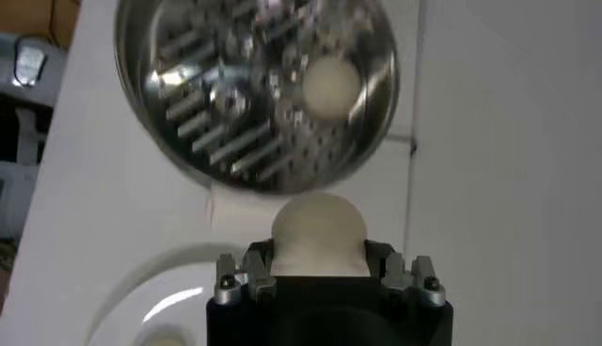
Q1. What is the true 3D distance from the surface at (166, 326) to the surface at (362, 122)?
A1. Estimated: 40.9 centimeters.

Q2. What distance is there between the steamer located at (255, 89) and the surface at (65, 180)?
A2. 31.4 centimeters

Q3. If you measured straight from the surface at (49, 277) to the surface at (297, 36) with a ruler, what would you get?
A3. It's about 47.5 centimeters.

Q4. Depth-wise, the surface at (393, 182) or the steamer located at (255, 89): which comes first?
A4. Looks like the steamer located at (255, 89).

